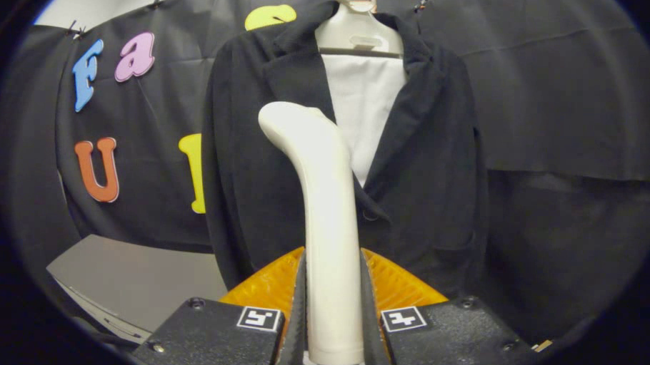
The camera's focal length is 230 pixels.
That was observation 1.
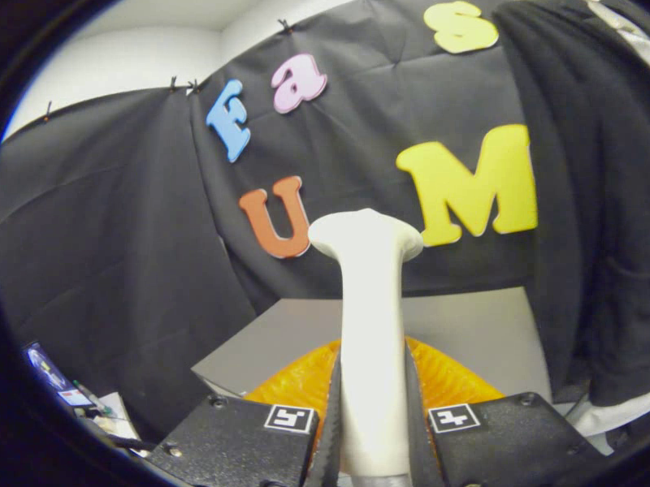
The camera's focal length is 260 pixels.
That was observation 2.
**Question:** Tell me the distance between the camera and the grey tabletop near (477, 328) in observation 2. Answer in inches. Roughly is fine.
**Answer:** The grey tabletop near (477, 328) in observation 2 sits 11 inches from the camera.

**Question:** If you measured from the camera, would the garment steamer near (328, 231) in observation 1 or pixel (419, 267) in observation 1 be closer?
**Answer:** Out of the garment steamer near (328, 231) in observation 1 and pixel (419, 267) in observation 1, closest to the camera is the garment steamer near (328, 231) in observation 1.

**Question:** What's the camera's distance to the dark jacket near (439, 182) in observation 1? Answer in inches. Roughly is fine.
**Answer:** The range from the camera to the dark jacket near (439, 182) in observation 1 is 11 inches.

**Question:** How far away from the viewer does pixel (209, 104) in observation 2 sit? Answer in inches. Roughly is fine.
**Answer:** In camera coordinates, pixel (209, 104) in observation 2 has a depth of 32 inches.

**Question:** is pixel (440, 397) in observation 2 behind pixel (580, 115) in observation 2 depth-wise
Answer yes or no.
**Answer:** No

